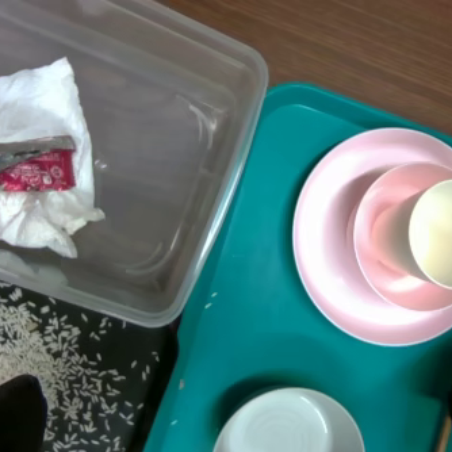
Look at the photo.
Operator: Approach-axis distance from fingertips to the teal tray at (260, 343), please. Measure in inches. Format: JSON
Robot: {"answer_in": 9}
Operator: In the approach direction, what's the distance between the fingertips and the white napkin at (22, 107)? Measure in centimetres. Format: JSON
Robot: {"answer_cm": 26}
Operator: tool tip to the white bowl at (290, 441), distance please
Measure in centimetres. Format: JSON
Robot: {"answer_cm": 31}
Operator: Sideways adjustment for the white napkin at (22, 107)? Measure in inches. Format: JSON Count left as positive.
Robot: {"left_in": 7}
